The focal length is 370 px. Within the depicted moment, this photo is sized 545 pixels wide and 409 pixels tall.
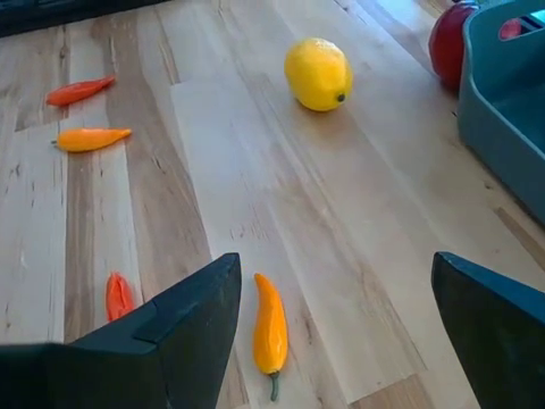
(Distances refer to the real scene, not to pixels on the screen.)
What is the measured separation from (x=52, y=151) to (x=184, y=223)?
14.1cm

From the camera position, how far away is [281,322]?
19.5 cm

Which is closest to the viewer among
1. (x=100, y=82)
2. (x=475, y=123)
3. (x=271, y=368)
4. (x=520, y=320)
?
(x=520, y=320)

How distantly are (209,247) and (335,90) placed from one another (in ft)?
0.48

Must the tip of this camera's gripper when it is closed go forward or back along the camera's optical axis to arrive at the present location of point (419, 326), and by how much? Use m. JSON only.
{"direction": "forward", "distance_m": 0.082}

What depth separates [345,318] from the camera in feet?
0.65

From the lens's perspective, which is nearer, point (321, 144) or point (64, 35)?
point (321, 144)

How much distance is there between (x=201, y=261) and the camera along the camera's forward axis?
23.2 cm

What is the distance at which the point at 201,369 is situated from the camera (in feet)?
0.25

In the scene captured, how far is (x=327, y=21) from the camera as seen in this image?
15.28 inches

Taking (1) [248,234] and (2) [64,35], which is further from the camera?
(2) [64,35]

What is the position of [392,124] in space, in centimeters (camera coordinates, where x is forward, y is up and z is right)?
(28.4, 6.3, 9.5)

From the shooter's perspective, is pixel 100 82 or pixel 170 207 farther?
pixel 100 82

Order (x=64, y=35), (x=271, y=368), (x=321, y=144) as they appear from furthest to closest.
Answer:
(x=64, y=35) → (x=321, y=144) → (x=271, y=368)

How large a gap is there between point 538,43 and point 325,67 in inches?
6.26

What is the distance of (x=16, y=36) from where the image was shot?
434 mm

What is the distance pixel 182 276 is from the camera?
8.95 inches

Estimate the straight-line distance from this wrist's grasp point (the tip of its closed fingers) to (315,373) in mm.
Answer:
102

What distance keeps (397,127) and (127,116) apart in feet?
0.74

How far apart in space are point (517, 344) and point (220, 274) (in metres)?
0.06

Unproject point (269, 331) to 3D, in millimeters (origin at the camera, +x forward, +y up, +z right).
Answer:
(191, -65, -1)

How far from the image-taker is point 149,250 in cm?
24.1

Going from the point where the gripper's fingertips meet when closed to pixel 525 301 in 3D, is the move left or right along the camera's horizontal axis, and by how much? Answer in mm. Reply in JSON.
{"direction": "right", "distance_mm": 30}

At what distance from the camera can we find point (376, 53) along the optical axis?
13.51 inches

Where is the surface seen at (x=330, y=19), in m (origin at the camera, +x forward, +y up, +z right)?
(0.389, 0.198, 0.063)

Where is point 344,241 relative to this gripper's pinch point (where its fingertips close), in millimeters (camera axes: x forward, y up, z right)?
(120, -4, 24)

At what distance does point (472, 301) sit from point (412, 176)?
0.18m
